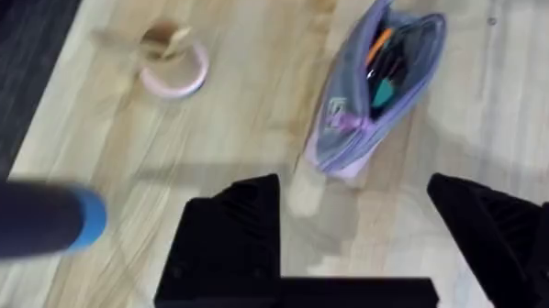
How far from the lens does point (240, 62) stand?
17.15 inches

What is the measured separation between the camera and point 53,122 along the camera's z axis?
402 millimetres

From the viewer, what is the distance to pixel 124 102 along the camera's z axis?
41.3 cm

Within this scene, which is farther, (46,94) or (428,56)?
(46,94)

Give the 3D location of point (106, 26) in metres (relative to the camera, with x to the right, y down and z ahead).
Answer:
(-0.212, -0.162, 0.428)

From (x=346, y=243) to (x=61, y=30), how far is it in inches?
54.84

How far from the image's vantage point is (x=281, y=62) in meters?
0.44

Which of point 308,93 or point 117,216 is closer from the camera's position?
point 117,216

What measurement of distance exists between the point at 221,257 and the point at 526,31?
56.4 centimetres

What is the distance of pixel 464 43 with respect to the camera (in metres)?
0.47

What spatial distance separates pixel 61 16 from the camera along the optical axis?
1.30 metres

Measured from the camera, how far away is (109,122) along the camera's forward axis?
1.336 feet

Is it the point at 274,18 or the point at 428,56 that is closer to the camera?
the point at 428,56

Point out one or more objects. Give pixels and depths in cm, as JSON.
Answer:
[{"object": "lavender-purple fabric pencil pouch", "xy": [341, 115], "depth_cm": 35.9}]

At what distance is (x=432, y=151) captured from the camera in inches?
17.24

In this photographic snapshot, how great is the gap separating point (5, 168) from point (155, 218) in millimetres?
1172

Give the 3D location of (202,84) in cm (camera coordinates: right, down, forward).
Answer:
(-9.1, -8.7, 42.5)

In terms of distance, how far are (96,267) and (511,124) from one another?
55.8 centimetres
